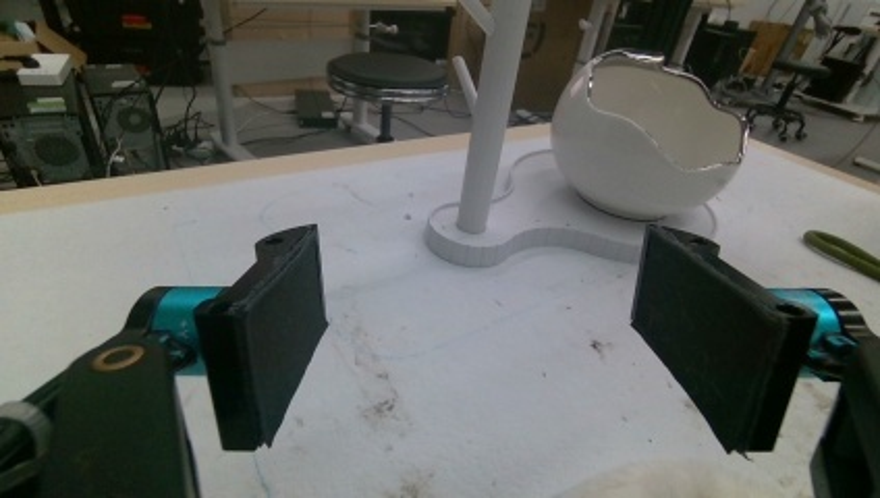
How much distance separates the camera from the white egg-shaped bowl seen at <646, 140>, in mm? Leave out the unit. 281
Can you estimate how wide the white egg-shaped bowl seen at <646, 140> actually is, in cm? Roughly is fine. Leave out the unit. 13
